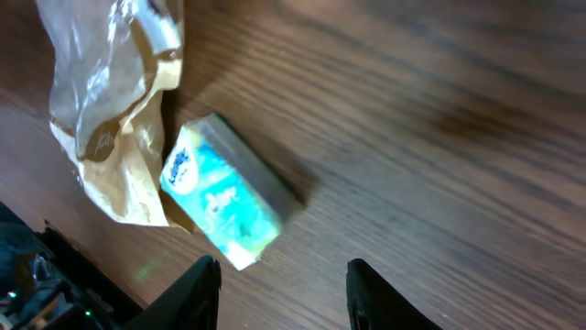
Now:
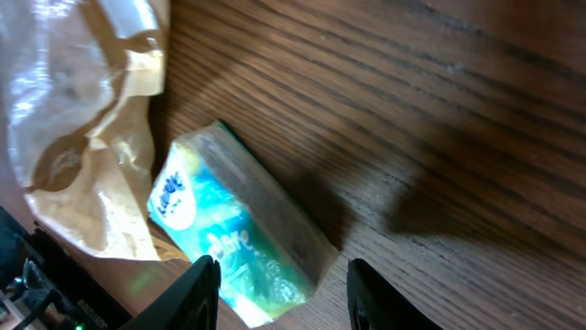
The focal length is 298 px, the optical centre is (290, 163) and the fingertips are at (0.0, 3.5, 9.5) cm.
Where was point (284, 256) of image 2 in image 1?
[261, 202]
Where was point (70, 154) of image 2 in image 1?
[108, 135]
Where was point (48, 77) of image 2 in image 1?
[108, 78]
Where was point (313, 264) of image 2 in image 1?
[283, 210]
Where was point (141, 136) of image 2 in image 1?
[156, 126]
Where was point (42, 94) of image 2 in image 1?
[103, 89]
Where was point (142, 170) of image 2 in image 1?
[155, 153]
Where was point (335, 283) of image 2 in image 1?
[301, 234]
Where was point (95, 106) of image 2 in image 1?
[132, 99]
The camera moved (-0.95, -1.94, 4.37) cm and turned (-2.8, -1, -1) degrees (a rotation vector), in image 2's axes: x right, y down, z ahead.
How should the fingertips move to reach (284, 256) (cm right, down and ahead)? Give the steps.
In image 1: (261, 202)
Lens distortion: small
Corrected for the turn = (261, 202) rotated by (2.8, 1, 1) degrees = (266, 187)
Shift in y = 187 − 256 = -69 px
Pixels from centre = 187 − 163 = 24 px
Depth = (focal length × move down − pixels from centre × move ahead) / shift = (298 × (-1.94) − 24 × 4.37) / (-69) = (-578.12 − 104.88) / (-69) = -683 / (-69) = 9.9 cm
Right of the camera = (x − centre x) × depth / focal length = (284 − 290) × 9.9 / 298 = -0.2 cm
Down from the camera = (y − centre y) × depth / focal length = (256 − 163) × 9.9 / 298 = 3.1 cm
From the fingertips = (right, down, depth) − fingertips = (-0.2, 3.1, 9.9) − (0.0, 3.5, 9.5) = (-0.2, -0.4, 0.4) cm
Between the fingers? maybe
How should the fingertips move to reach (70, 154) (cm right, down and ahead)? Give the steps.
In image 1: (108, 135)
Lens distortion: small
Corrected for the turn = (108, 135) rotated by (2.8, 1, 1) degrees = (115, 117)
Shift in x = 115 − 70 = 45 px
Pixels from centre = 115 − 290 = -175 px
Depth = (focal length × move right − pixels from centre × move ahead) / shift = (298 × (-0.95) − (-175) × 4.37) / 45 = (-283.1 − (-764.75)) / 45 = 481.65 / 45 = 10.7 cm
Right of the camera = (x − centre x) × depth / focal length = (70 − 290) × 10.7 / 298 = -7.9 cm
Down from the camera = (y − centre y) × depth / focal length = (154 − 163) × 10.7 / 298 = -0.3 cm
From the fingertips = (right, down, depth) − fingertips = (-7.9, -0.3, 10.7) − (0.0, 3.5, 9.5) = (-7.9, -3.8, 1.2) cm
Between the fingers? no
